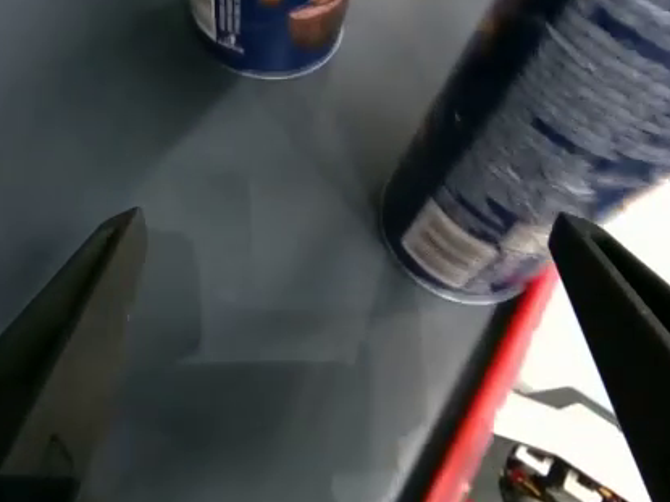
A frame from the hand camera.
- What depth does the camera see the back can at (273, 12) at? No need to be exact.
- Approximately 0.19 meters.
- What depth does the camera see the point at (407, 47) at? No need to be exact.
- Approximately 0.24 meters.
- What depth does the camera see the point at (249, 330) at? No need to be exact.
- Approximately 0.18 meters.
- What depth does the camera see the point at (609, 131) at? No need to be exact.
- Approximately 0.11 meters.
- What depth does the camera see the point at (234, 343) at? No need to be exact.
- Approximately 0.18 meters.
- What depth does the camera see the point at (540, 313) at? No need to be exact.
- Approximately 0.21 meters.
